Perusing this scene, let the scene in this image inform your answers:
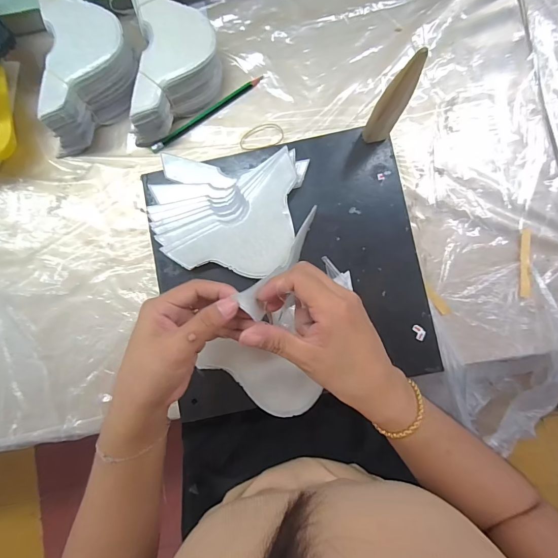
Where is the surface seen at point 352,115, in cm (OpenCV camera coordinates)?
(9.2, -20.8, 44.3)

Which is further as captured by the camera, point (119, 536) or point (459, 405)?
point (459, 405)

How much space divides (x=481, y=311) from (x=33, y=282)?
1.765 ft

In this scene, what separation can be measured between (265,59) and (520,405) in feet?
1.84

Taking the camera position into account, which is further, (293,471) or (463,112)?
(463,112)

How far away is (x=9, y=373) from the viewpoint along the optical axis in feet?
1.38

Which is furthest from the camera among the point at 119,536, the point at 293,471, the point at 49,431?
the point at 49,431

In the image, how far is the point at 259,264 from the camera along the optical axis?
401mm

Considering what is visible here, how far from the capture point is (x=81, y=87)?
378 mm

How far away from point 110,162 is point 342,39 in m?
0.34

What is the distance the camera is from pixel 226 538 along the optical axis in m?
0.25

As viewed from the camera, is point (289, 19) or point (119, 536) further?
point (289, 19)

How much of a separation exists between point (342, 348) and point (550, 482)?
51.19 inches

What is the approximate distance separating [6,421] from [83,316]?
157 mm

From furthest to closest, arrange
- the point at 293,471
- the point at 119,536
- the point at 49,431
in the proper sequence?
the point at 49,431 → the point at 293,471 → the point at 119,536

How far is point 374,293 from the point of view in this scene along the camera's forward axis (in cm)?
41.9

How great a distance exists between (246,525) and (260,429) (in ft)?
0.75

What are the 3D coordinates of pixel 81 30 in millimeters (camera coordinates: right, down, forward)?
(-214, -270, 362)

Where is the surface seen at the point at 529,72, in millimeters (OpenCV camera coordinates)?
(310, -257, 444)

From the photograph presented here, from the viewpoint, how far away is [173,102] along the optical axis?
41.1cm

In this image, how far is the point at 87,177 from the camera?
1.447 ft

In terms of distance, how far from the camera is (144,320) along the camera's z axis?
269mm

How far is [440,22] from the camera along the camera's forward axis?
44.3 cm
